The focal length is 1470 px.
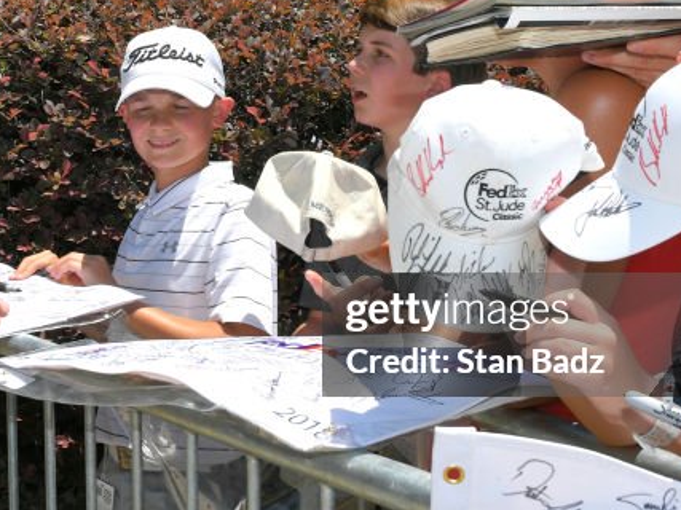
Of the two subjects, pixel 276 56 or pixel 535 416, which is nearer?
pixel 535 416

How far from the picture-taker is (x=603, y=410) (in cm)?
170

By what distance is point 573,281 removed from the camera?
174 centimetres

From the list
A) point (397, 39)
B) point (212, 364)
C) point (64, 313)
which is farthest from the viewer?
point (397, 39)

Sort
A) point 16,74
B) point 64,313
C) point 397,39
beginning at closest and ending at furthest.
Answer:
point 64,313 < point 397,39 < point 16,74

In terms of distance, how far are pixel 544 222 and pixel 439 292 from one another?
0.49 ft

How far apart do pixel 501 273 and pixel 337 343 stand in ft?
0.93

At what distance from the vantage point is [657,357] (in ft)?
5.84

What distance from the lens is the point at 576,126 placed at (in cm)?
182

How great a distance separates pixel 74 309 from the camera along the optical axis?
261 centimetres

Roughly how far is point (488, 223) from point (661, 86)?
0.25 metres

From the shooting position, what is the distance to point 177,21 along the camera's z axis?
4344 millimetres

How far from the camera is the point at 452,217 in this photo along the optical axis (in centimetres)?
175

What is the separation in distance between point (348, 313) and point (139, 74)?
1683mm

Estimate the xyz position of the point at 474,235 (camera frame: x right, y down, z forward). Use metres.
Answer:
(0.15, -0.02, 1.74)

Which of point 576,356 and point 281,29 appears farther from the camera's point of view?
point 281,29

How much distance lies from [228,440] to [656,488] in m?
0.71

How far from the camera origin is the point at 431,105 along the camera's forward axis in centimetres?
181

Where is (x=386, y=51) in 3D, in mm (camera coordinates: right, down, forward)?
(102, -451, 3262)

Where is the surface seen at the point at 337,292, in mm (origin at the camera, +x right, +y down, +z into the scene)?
(-6, 57, 2288)

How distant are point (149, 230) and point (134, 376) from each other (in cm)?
138

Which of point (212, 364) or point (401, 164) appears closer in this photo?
point (401, 164)

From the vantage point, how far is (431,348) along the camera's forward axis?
1.82 metres
